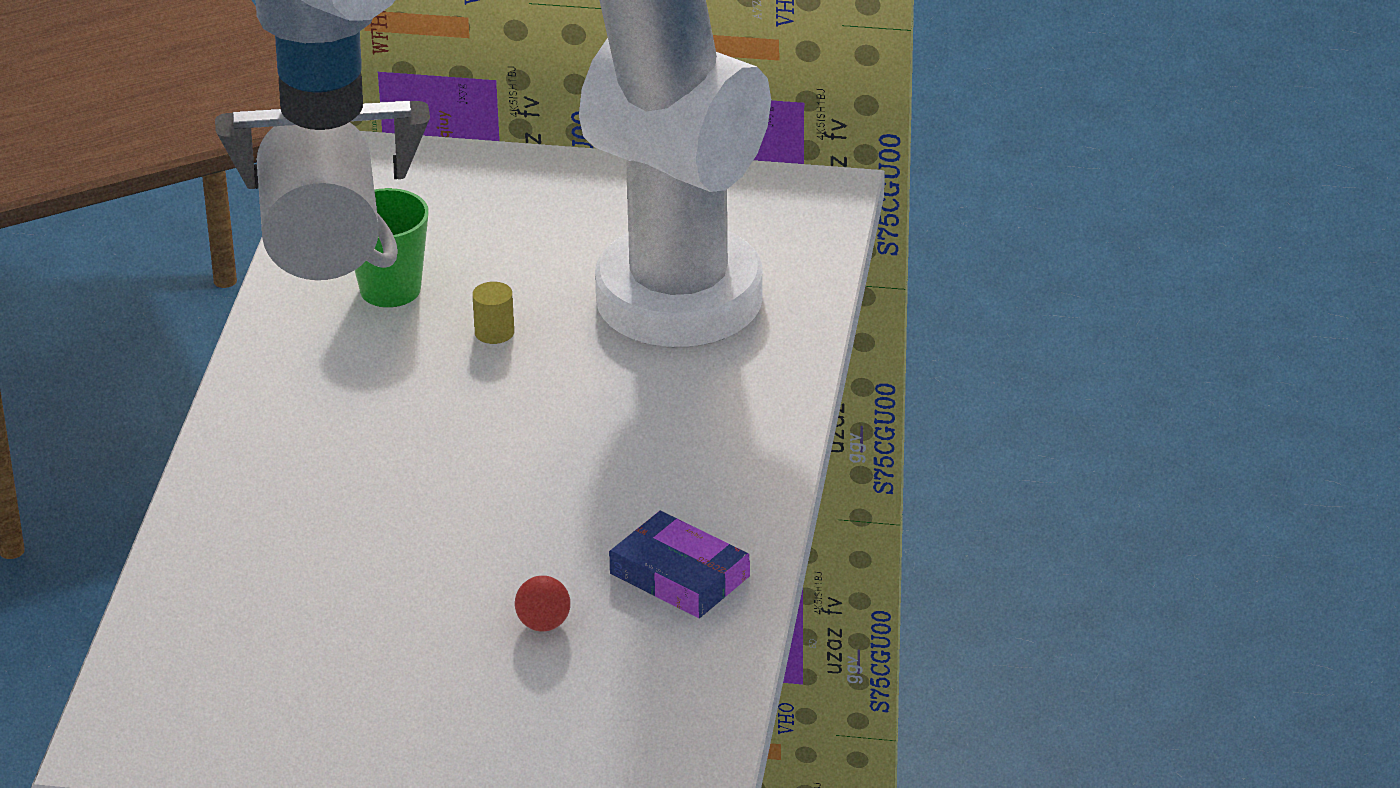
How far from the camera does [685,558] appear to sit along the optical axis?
2.962 metres

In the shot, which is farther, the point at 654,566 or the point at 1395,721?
the point at 1395,721

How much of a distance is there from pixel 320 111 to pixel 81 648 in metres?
1.652

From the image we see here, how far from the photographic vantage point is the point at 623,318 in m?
3.208

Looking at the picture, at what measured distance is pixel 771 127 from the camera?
11.558ft

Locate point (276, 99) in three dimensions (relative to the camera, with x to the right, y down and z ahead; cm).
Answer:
(-45.2, -31.5, 424.6)

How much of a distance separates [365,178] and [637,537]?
0.387 meters

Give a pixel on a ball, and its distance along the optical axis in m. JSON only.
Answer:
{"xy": [542, 603], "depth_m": 2.907}

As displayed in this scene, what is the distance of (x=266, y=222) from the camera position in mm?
2733

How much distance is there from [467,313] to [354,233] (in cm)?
50.8

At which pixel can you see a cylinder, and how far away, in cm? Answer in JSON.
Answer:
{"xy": [493, 312], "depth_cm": 319.8}

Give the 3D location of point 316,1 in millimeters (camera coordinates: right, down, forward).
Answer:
(-253, -259, 2623)

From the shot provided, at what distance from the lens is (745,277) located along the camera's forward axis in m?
3.226

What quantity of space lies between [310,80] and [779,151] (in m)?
0.907

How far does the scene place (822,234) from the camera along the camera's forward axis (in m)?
3.333

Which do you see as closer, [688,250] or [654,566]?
[654,566]

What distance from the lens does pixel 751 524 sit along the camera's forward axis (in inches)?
119.29

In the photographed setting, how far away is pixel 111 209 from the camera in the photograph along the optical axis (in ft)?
16.061

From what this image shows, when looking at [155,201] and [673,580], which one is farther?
[155,201]
